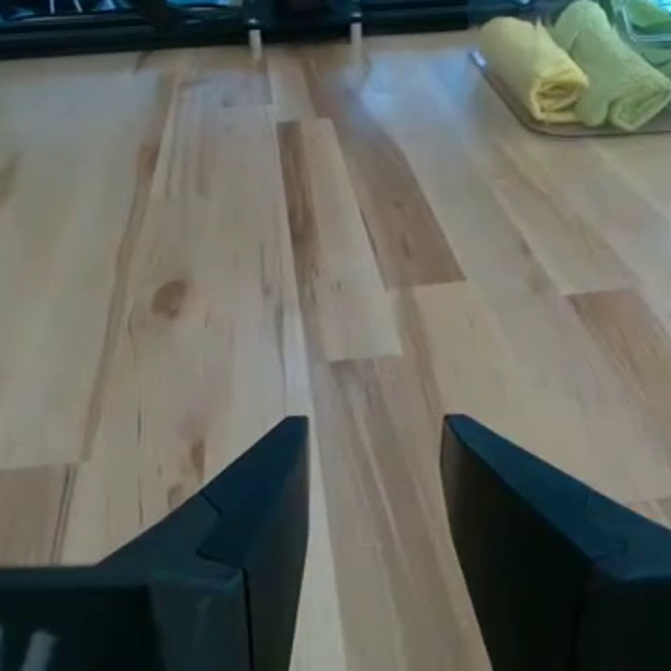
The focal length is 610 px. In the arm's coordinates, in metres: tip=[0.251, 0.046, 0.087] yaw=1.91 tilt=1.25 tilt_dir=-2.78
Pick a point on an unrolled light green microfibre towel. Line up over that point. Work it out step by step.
Unrolled light green microfibre towel: at (627, 95)
Going straight down, the gripper lands: below the image
Offset right in the image ≈ 0.206 m
Offset up in the image ≈ 0.377 m
Image right, in the arm's axes = (cos(yaw), sin(yaw)) = (cos(1.91), sin(1.91)) = (-0.333, 0.943)
Image up, in the arm's axes = (-sin(yaw), cos(yaw)) = (-0.943, -0.333)
Move = offset right * image right + offset up * image up = 0.206 * (-0.333, 0.943) + 0.377 * (-0.943, -0.333) = (-0.424, 0.069) m
Target = tip + move = (0.251, 0.046) + (-0.424, 0.069) = (-0.173, 0.115) m
Length of the move = sqrt((-0.424)^2 + 0.069^2) = 0.430 m
Lined up to begin with (within 0.02 m)? 0.430 >= 0.02, so no
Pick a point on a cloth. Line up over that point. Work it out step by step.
Cloth: at (532, 66)
Going straight down, the gripper lands: below the image
Offset right in the image ≈ 0.146 m
Offset up in the image ≈ 0.419 m
Image right, in the arm's axes = (cos(yaw), sin(yaw)) = (cos(1.91), sin(1.91)) = (-0.333, 0.943)
Image up, in the arm's axes = (-sin(yaw), cos(yaw)) = (-0.943, -0.333)
Move = offset right * image right + offset up * image up = 0.146 * (-0.333, 0.943) + 0.419 * (-0.943, -0.333) = (-0.444, -0.002) m
Target = tip + move = (0.251, 0.046) + (-0.444, -0.002) = (-0.193, 0.044) m
Length of the move = sqrt((-0.444)^2 + (-0.002)^2) = 0.444 m
Lined up to begin with (within 0.02 m)? 0.444 >= 0.02, so no
